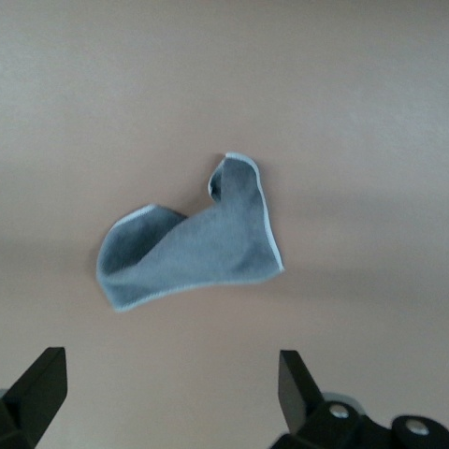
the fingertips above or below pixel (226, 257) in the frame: Below
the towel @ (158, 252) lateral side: Left
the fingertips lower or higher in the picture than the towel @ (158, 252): Lower
